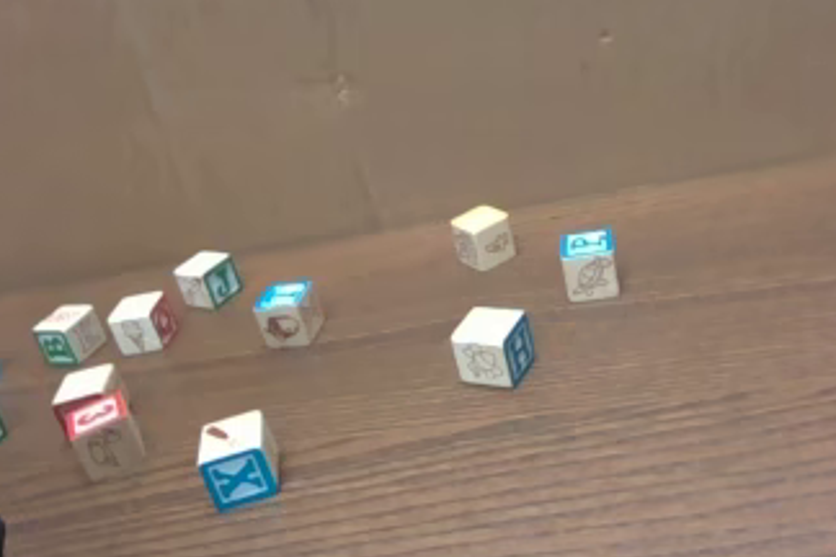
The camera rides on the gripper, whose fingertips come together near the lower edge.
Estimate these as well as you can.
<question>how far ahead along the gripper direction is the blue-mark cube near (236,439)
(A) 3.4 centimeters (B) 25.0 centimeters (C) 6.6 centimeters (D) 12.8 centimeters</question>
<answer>(B)</answer>
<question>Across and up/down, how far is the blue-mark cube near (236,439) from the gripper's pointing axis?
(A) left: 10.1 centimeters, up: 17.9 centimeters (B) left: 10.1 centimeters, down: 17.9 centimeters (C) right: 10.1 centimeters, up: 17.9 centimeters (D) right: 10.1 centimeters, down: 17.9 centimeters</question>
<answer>(B)</answer>
